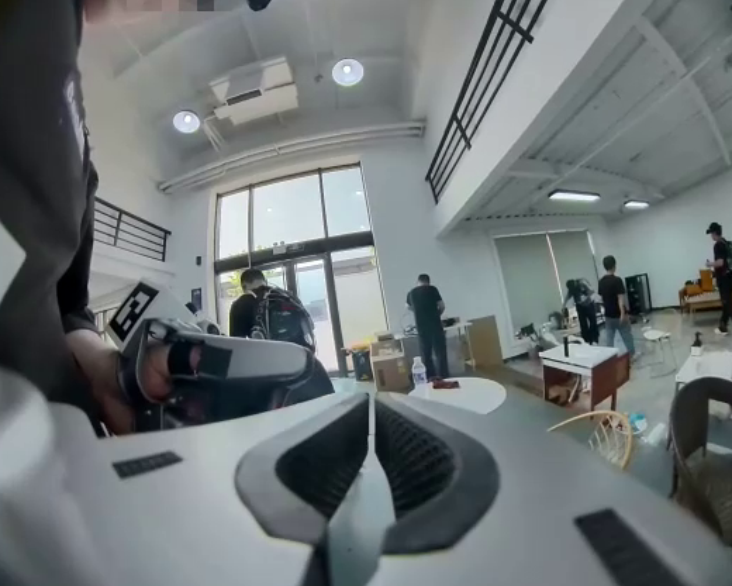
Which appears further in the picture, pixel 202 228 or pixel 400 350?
pixel 202 228

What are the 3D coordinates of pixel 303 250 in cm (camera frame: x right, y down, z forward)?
(-124.4, -85.0, 408.2)

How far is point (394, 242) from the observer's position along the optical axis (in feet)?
12.730

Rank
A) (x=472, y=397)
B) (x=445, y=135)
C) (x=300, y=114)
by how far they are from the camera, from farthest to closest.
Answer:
(x=300, y=114) > (x=445, y=135) > (x=472, y=397)

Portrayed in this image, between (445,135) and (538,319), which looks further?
(538,319)

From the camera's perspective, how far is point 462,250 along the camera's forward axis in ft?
12.651

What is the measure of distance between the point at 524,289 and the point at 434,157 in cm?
327.7

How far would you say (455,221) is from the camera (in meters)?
3.173

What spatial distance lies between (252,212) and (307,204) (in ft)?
4.234

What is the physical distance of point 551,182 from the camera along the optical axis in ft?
7.415

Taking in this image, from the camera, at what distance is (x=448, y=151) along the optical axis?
290.3 cm

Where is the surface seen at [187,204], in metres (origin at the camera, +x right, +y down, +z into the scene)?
(-4.289, -2.091, 4.015)

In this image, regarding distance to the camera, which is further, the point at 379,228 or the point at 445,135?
the point at 379,228

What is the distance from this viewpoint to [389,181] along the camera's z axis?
4003mm

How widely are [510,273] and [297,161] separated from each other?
5.132m

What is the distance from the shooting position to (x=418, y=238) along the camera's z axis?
3.879m

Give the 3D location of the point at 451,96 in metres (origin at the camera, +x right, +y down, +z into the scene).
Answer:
(1.287, -2.973, 2.382)

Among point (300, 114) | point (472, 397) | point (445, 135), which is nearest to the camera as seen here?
point (472, 397)

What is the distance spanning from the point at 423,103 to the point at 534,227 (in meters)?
3.610

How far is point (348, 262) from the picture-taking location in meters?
4.106

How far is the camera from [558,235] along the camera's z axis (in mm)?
4094

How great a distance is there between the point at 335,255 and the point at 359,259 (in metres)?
0.481

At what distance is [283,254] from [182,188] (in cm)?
333.9
